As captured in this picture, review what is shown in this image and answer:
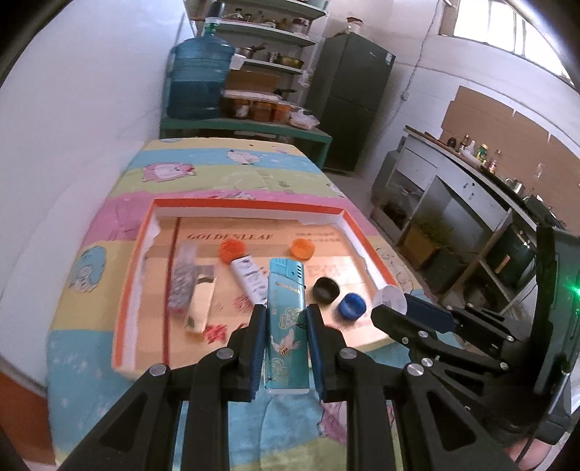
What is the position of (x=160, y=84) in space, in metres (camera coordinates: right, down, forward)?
(-0.466, -0.620, 0.538)

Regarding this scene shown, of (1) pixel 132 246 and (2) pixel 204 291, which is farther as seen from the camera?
(1) pixel 132 246

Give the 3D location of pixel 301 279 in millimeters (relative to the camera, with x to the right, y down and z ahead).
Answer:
(9, 17, 137)

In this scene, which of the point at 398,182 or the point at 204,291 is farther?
the point at 398,182

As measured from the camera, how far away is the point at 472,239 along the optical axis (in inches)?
43.14

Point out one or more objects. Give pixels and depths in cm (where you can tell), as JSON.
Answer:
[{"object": "blue water jug", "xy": [199, 83]}, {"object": "orange-rimmed shallow box", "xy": [250, 204], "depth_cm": 31.3}, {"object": "dark fridge", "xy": [348, 105], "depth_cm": 169.2}, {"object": "silver lighter", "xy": [201, 303], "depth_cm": 18.6}, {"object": "counter", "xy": [471, 174], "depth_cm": 81.5}, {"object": "cartoon-print cloth", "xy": [217, 170], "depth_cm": 43.4}]

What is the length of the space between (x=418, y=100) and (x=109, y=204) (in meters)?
2.350

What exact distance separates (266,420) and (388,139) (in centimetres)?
241.2

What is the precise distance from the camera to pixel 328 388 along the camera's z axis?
6.5 cm

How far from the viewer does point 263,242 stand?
0.293m

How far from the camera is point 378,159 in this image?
6.722 ft

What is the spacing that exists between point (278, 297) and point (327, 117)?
209.2cm

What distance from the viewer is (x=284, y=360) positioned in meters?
0.105

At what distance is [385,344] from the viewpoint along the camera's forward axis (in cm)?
21.4

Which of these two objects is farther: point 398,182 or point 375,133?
point 375,133

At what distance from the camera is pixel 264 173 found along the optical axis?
474 millimetres

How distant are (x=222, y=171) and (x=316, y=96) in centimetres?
186.4

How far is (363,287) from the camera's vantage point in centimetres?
27.6
